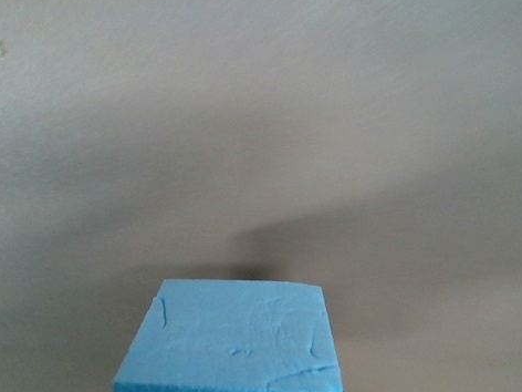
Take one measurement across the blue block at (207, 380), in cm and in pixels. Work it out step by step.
Real size ≈ 5.9 cm
Endpoints: (114, 380), (341, 380)
Size in the image = 341 - 114 = 227 px
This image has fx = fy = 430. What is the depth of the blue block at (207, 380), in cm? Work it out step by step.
Depth = focal length * real size / size in the image = 430 * 5.9 / 227 = 11.2 cm
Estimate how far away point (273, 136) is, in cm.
18.2
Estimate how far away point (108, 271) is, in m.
0.203
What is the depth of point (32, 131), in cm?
17.9
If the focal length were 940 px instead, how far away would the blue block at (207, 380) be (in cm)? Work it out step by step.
Depth = focal length * real size / size in the image = 940 * 5.9 / 227 = 24.4 cm
